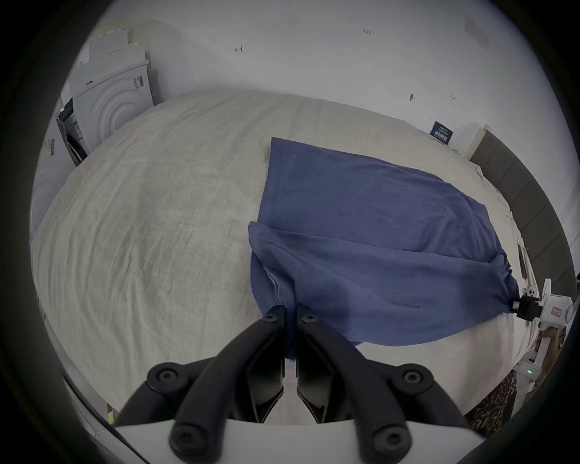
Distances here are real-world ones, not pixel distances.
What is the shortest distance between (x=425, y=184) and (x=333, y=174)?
0.24 meters

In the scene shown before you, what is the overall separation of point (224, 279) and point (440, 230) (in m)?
0.34

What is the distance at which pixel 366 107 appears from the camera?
730 mm

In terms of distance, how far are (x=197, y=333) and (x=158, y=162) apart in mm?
326

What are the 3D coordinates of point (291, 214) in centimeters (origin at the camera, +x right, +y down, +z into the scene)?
(0.1, -2.2, 21.7)

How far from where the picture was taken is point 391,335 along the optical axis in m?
0.14

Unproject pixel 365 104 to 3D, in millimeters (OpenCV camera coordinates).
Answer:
(420, -714, 718)

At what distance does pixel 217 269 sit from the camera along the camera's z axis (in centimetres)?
16.9

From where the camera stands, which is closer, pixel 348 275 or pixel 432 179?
pixel 348 275

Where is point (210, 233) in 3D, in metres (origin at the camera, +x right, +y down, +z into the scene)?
(-0.096, 0.001, 0.192)

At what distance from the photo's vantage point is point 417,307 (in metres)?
0.16

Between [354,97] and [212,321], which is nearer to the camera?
[212,321]

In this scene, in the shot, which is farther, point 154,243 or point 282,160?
point 282,160

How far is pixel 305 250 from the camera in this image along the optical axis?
0.18 meters

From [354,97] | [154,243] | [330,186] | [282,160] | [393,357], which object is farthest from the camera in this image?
[354,97]

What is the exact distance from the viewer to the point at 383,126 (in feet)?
1.72

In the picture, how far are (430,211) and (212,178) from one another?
399 mm

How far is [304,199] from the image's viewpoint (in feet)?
0.77

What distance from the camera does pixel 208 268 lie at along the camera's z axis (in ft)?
0.55

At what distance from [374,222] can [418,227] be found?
3.50 inches

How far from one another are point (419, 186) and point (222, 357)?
0.42 metres

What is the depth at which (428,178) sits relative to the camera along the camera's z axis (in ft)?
1.04

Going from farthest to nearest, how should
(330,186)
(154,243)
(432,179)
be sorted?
(432,179)
(330,186)
(154,243)
